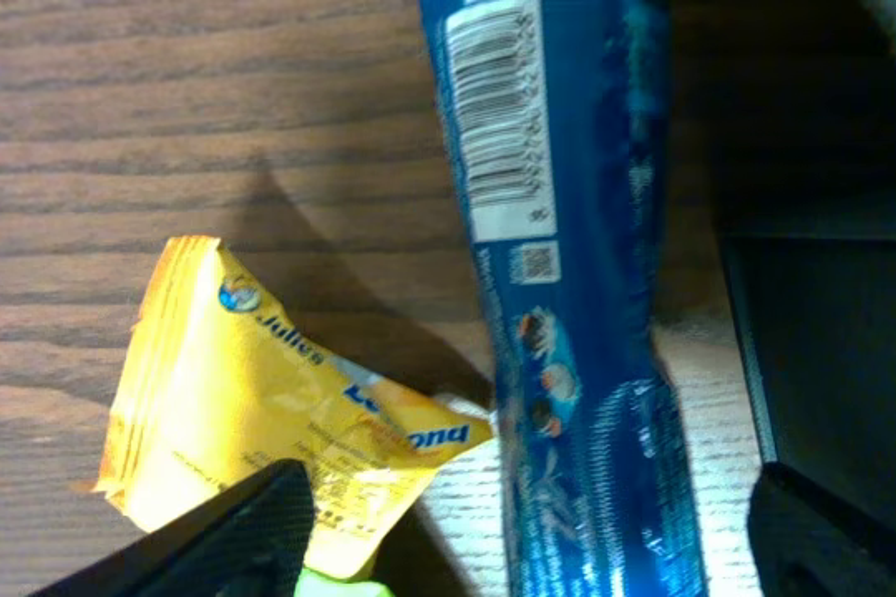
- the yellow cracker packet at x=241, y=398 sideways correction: 2.1 in left
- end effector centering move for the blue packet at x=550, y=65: 0.2 in right and 2.7 in up
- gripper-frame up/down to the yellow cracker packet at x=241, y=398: 0.4 in up
